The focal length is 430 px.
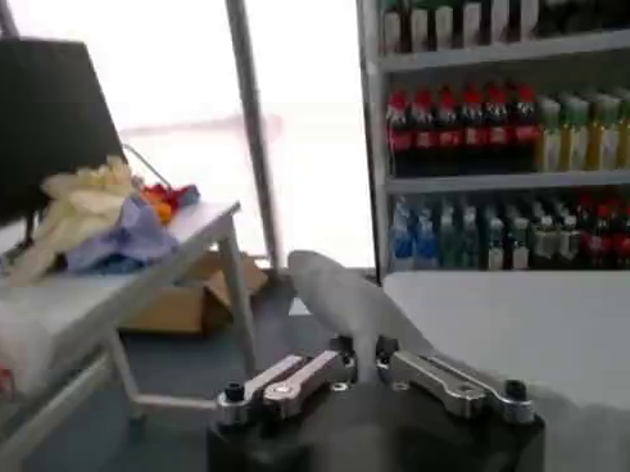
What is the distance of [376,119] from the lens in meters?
1.346

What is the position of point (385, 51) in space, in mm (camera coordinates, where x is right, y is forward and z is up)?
(212, 1260, 550)

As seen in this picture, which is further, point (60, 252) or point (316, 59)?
point (316, 59)

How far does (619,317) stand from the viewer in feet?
1.431

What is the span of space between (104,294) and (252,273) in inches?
57.21

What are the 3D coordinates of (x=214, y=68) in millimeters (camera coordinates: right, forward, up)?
(-470, 2029, 790)

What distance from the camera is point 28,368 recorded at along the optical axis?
47.5 centimetres

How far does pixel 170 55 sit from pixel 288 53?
1.937 feet

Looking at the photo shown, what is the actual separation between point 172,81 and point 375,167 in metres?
1.279

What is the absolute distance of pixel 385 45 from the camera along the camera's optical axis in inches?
48.92

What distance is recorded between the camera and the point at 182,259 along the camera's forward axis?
852mm

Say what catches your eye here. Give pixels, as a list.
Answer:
- grey cloth (354,300)

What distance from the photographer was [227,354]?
1.779 meters

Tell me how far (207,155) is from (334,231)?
759 millimetres

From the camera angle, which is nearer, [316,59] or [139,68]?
[316,59]

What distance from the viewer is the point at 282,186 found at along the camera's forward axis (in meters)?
2.164

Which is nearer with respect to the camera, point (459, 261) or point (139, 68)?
point (459, 261)

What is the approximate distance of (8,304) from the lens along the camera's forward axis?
649 millimetres
